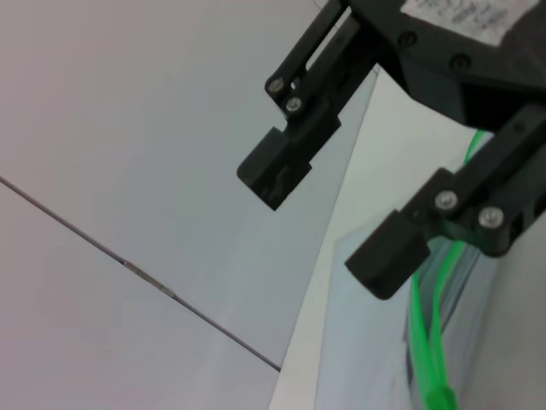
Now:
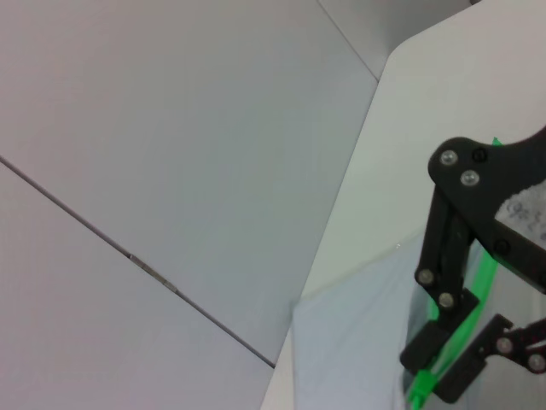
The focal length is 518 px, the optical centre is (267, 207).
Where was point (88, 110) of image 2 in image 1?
[74, 117]
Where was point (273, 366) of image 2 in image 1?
[279, 370]
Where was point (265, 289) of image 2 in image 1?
[268, 291]
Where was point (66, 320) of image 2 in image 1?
[58, 330]
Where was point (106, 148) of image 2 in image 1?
[94, 154]
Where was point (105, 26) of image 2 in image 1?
[89, 31]
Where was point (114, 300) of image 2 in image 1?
[109, 307]
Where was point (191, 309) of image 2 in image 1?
[190, 314]
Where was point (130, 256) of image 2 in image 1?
[123, 262]
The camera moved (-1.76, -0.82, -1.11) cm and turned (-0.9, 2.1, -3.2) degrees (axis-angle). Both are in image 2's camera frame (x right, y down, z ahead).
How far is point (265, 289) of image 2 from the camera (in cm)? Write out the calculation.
Same point in image 1: (268, 291)
Lens distortion: small
Corrected for the turn = (268, 291) rotated by (0.9, -2.1, 3.2) degrees = (245, 282)
Shift in x = 245 − 265 = -20 px
Pixels from centre = 245 − 267 = -22 px
Depth = (focal length × move right − pixels from centre × move ahead) / shift = (518 × (-1.76) − (-22) × (-1.11)) / (-20) = (-911.68 − 24.42) / (-20) = -936.1 / (-20) = 46.8 cm
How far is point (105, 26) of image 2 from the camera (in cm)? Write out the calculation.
Same point in image 1: (89, 31)
Lens distortion: small
Corrected for the turn = (89, 31) rotated by (0.9, -2.1, 3.2) degrees = (77, 9)
Shift in x = 77 − 105 = -28 px
Pixels from centre = 77 − 267 = -190 px
Depth = (focal length × move right − pixels from centre × move ahead) / shift = (518 × (-1.76) − (-190) × (-1.11)) / (-28) = (-911.68 − 210.9) / (-28) = -1122.58 / (-28) = 40.1 cm
